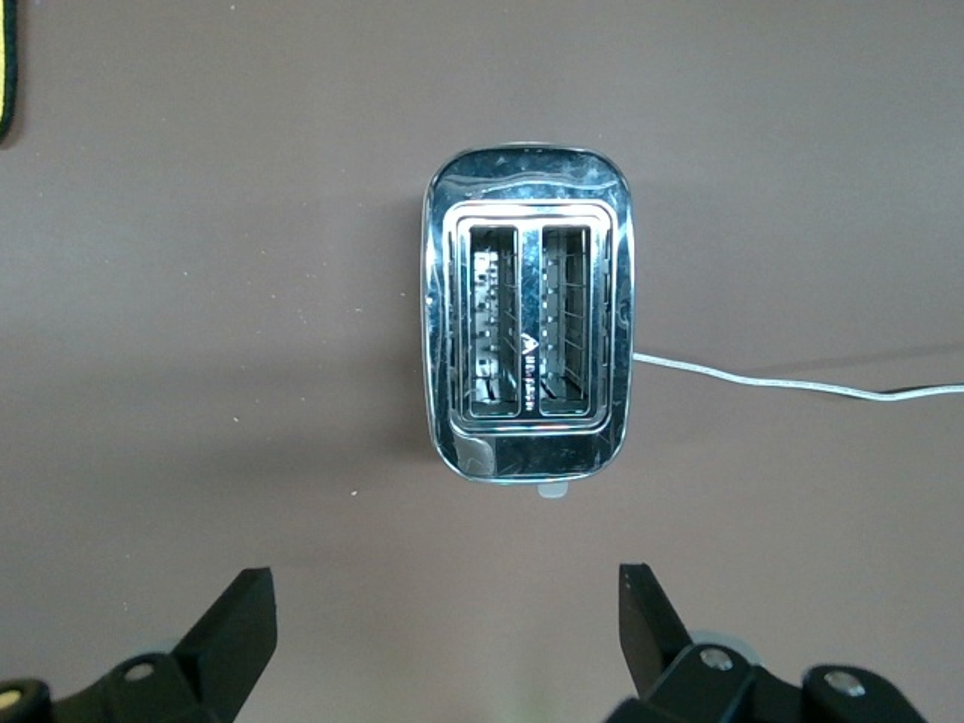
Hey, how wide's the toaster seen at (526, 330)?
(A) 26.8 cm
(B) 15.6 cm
(B)
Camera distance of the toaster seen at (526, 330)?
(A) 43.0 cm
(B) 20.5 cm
(A)
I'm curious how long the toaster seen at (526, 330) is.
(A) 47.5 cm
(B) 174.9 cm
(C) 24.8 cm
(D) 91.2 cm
(C)
